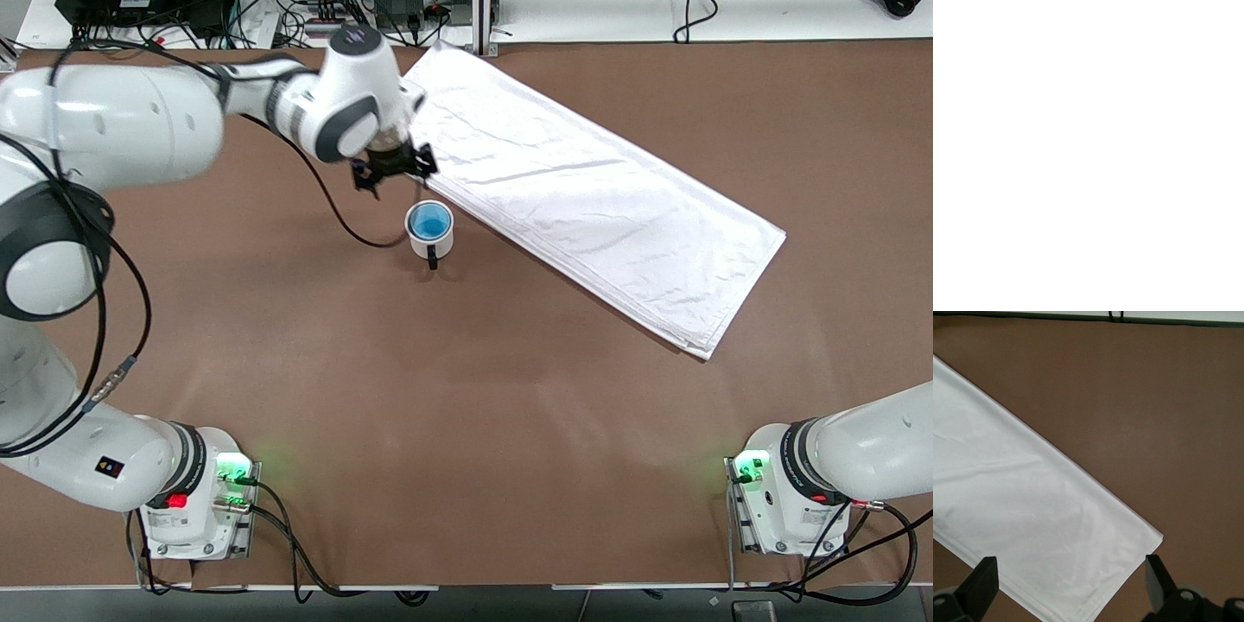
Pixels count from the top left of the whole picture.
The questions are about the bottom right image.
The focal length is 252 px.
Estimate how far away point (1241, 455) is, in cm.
48.7
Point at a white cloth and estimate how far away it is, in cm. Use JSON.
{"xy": [1010, 505], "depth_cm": 49.1}
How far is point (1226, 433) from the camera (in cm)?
48.7
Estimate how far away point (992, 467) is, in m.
0.49
